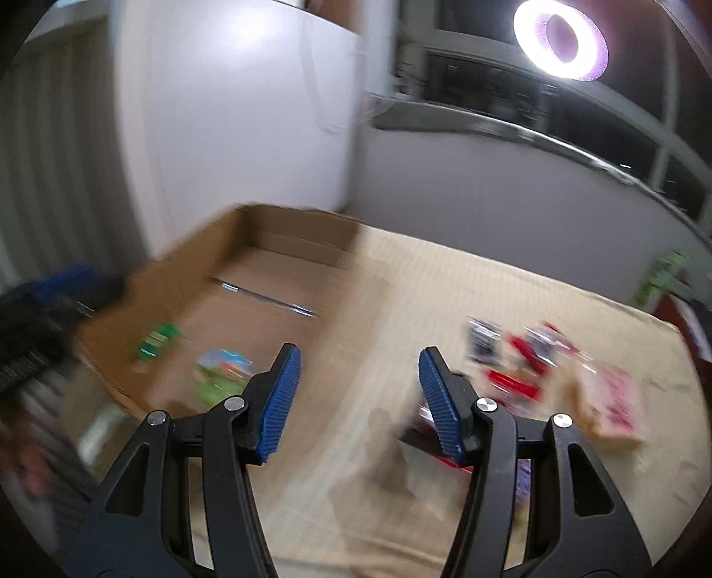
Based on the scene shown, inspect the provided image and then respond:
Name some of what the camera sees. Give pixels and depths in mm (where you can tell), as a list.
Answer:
- pale pink packet (619, 399)
- box (186, 266): 254 mm
- green packet (155, 342): 199 mm

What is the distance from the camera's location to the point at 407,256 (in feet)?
1.116

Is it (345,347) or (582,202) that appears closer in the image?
(345,347)

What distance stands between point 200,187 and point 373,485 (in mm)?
377

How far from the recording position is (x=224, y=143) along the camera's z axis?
321 mm

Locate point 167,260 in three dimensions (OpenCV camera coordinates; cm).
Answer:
(-19.2, -2.2, 23.0)

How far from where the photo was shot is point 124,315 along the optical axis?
7.05 inches

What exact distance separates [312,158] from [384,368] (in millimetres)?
505

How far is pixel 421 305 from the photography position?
27.4cm

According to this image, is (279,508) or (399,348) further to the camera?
(399,348)

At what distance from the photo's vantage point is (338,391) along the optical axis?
0.633 feet

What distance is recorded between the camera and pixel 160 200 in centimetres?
25.1

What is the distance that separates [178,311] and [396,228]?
0.707 m

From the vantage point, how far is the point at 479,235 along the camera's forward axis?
75.5 centimetres

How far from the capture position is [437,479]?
139 millimetres

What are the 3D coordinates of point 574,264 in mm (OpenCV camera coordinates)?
(683, -55, 663)

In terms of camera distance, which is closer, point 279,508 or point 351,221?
point 279,508

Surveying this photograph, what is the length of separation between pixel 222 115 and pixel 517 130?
0.664 metres
